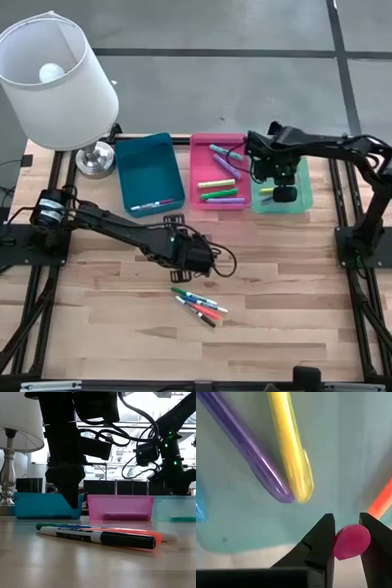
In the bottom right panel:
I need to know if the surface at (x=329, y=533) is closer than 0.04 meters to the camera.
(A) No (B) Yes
A
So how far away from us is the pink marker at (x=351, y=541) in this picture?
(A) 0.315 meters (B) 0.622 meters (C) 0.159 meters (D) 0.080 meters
D
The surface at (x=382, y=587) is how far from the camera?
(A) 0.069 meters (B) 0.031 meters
A
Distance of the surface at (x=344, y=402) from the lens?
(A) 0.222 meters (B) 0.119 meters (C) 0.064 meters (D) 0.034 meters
B
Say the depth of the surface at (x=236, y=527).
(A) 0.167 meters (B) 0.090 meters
A
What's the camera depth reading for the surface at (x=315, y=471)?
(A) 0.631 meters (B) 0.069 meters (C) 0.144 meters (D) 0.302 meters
C
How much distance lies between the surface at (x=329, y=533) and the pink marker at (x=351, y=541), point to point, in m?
0.009 meters
